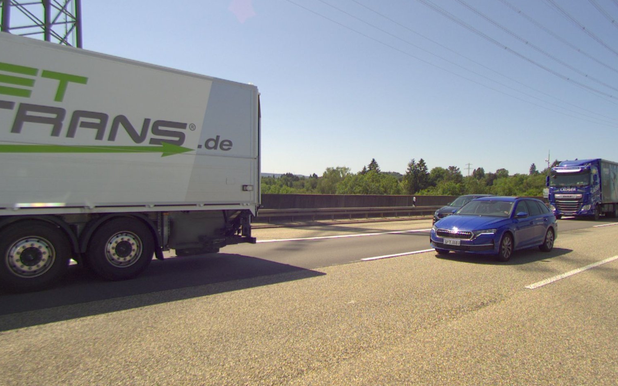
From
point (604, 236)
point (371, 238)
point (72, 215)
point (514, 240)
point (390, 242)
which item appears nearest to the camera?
point (72, 215)

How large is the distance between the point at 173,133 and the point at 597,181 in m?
27.3

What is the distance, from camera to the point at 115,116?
6744 mm

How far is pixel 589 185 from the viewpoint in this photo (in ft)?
83.7

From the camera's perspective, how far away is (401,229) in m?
17.4

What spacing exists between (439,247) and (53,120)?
8070 millimetres

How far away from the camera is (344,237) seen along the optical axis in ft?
46.0

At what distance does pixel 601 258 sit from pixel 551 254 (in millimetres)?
1027

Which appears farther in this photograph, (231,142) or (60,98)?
(231,142)

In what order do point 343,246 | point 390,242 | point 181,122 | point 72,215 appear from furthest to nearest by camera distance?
point 390,242
point 343,246
point 181,122
point 72,215

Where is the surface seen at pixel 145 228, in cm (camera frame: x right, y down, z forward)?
(-359, 76, 899)

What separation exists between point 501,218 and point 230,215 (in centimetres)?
621

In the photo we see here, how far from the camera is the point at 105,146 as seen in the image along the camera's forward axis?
6639mm

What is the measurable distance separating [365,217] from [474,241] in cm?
1394

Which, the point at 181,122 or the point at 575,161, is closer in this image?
the point at 181,122

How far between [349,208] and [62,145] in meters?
16.2

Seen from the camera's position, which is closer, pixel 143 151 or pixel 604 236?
pixel 143 151

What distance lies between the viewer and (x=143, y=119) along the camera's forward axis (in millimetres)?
7066

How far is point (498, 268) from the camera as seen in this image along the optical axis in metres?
8.37

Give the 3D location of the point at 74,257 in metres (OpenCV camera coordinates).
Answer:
(-4.78, 1.27, 8.31)

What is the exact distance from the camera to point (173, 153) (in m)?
7.42

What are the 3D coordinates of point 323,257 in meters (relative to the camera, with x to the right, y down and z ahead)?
(0.33, 1.46, 9.59)

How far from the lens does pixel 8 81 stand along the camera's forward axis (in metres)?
5.82
